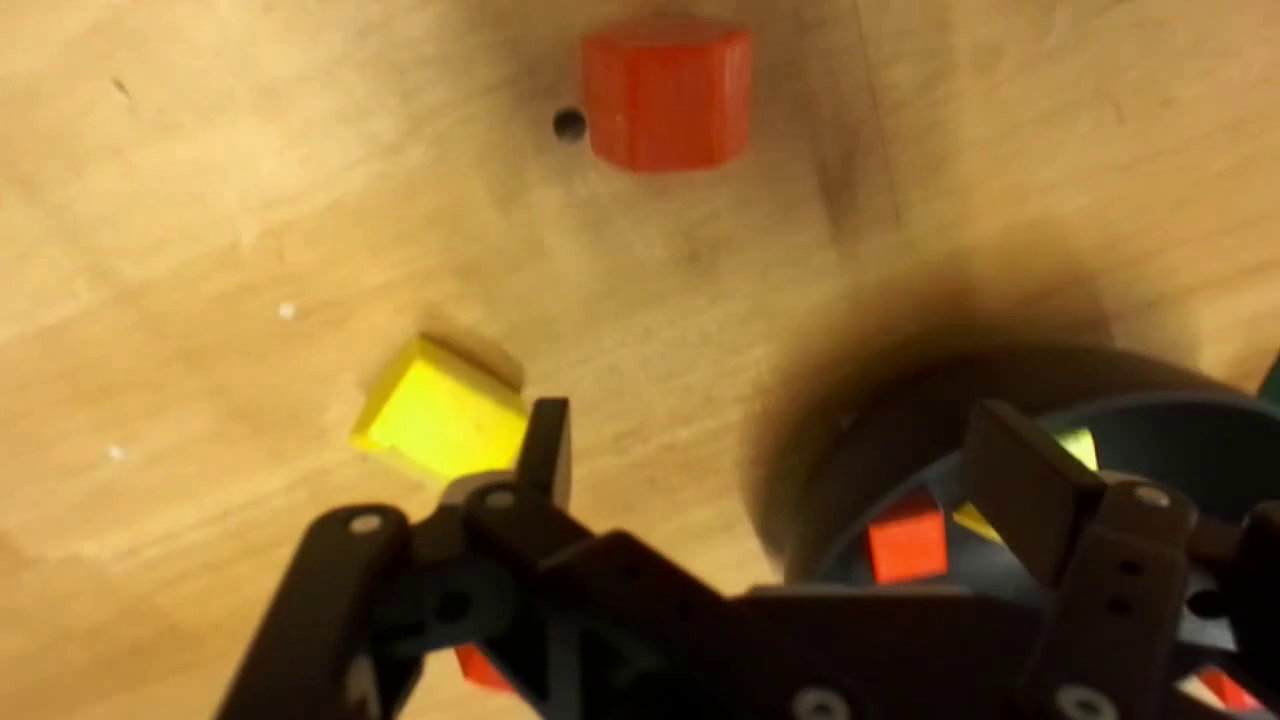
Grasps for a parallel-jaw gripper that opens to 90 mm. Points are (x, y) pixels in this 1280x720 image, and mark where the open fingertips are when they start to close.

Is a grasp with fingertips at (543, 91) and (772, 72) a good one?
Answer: Yes

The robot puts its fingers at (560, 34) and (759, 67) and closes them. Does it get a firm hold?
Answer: Yes

